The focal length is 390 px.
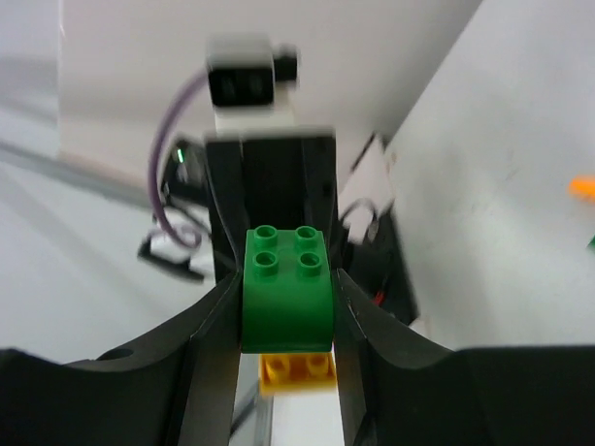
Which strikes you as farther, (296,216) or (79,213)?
(79,213)

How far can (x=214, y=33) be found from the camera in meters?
0.605

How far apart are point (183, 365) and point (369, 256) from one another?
1.366 ft

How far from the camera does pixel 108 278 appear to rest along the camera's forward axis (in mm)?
1067

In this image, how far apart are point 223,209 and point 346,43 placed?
50.0cm

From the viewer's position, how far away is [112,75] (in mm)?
641

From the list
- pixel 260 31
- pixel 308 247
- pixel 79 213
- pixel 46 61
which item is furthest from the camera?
pixel 79 213

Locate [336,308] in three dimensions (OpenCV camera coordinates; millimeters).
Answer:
(12, 26, 115)

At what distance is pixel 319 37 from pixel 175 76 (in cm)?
24.8

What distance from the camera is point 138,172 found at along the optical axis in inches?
30.16

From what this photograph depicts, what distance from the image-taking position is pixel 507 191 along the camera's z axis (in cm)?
34.6

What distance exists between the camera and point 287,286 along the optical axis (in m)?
0.131

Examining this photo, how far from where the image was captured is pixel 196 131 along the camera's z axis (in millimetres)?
708

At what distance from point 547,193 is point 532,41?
182 millimetres

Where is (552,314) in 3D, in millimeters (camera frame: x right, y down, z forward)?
(178, 64, 262)

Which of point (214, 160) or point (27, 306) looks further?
point (27, 306)

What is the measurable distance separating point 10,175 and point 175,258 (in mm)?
556

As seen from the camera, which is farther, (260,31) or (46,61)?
(46,61)

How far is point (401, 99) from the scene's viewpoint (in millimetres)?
682

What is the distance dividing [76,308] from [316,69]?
994mm

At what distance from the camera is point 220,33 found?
1.984ft

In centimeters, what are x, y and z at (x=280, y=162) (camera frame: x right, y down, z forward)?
(-1.1, -4.0, 25.3)

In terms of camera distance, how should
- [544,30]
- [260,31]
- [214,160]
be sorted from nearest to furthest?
[214,160] → [544,30] → [260,31]
